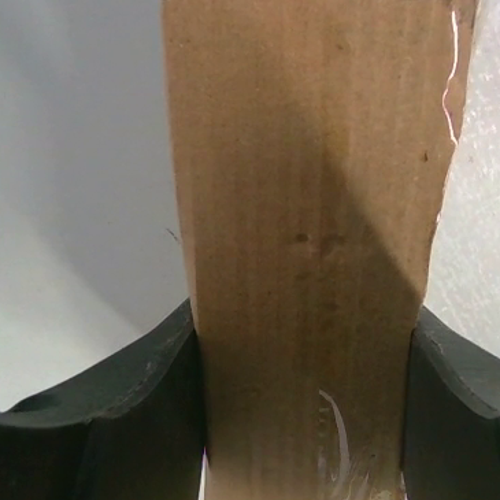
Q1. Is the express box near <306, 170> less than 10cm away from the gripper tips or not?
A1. yes

